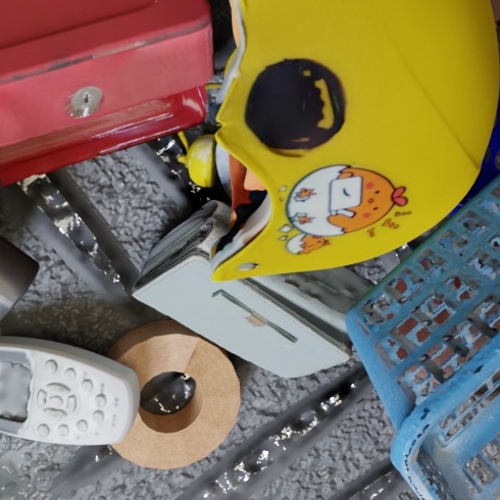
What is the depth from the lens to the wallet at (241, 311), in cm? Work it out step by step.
Edges: (151, 250), (351, 355)
Real size across the line of sight ≈ 14.2 cm
Apparent size = √((351 − 151)² + (355 − 250)²) = 226 px
Focal length ≈ 940 px
Depth = focal length × real size / apparent size = 940 × 14.2 / 226 = 59.1 cm
